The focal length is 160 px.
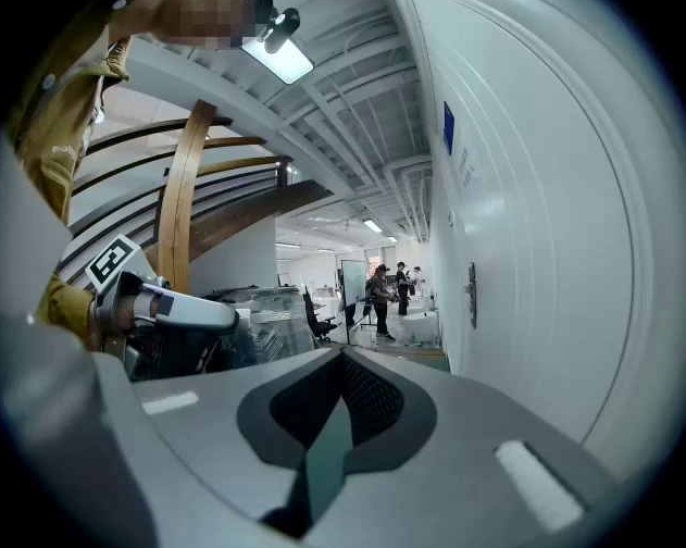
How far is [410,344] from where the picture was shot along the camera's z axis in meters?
2.926

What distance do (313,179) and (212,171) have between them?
4.208 ft

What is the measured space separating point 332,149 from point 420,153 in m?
0.987

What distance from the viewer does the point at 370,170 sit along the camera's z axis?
5.431 ft

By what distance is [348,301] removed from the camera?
3151 mm

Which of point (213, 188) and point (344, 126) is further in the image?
point (213, 188)

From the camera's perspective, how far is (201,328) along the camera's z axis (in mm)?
128

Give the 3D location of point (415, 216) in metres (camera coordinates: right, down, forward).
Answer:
(1.522, -1.191, 3.164)

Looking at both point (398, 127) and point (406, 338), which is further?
point (406, 338)

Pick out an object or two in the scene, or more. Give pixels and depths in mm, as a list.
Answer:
- lock plate (471,293): 741 mm

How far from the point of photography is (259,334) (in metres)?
1.105

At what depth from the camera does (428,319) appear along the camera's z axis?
2.910 m

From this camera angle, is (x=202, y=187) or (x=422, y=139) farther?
(x=202, y=187)

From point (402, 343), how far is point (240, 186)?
13.710 ft

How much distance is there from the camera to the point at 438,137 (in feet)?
2.617

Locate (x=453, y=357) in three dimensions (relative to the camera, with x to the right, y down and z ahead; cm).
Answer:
(107.1, 80.9, 131.9)

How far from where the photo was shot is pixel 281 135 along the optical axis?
1139mm

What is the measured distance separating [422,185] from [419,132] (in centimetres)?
70.6
